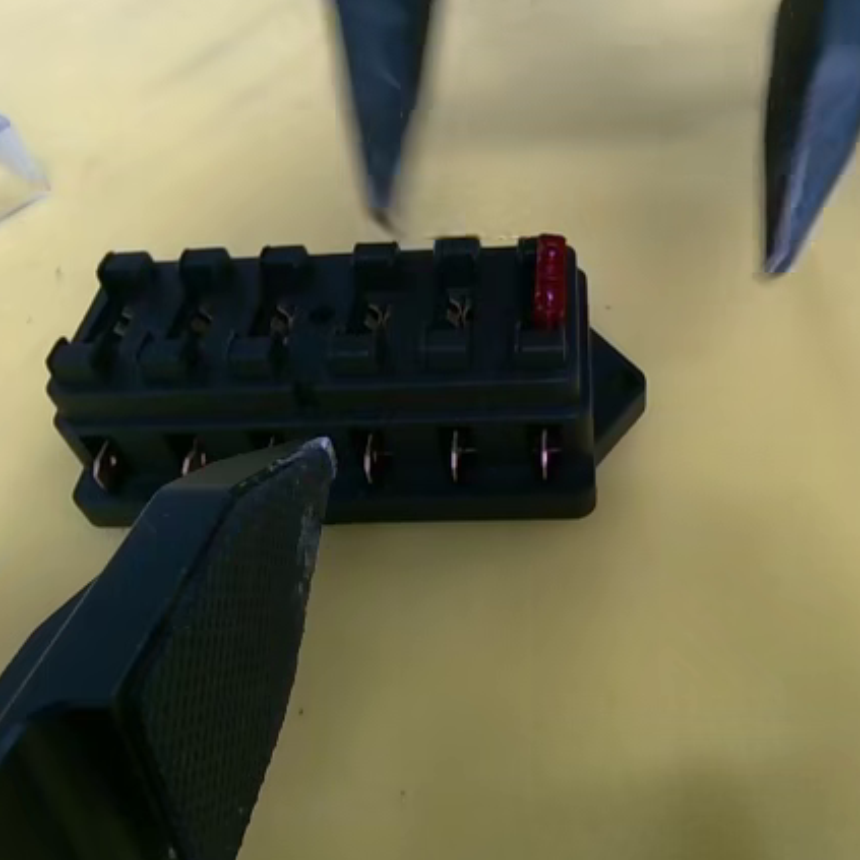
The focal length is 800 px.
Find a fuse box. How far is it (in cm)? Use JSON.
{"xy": [338, 381], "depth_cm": 12.8}
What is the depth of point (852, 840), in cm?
9.5
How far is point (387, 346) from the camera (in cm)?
13.3
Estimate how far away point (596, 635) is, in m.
0.12
